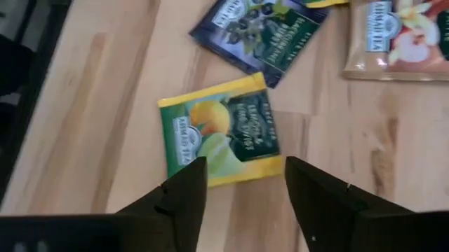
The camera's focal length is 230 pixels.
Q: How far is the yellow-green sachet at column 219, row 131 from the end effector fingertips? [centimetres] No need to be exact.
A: 5 cm.
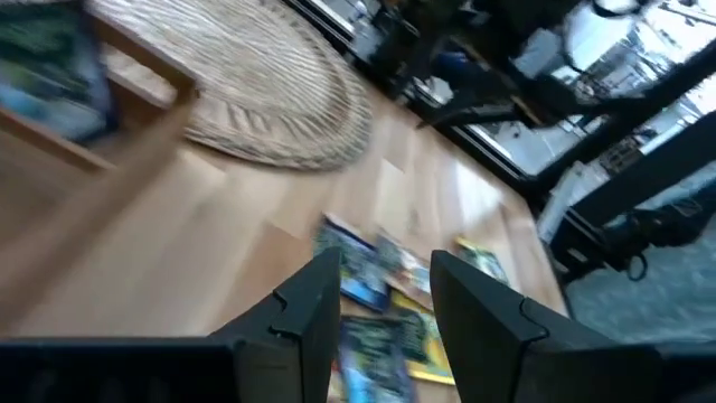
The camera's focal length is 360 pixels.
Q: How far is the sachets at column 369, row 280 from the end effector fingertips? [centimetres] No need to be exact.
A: 19 cm.
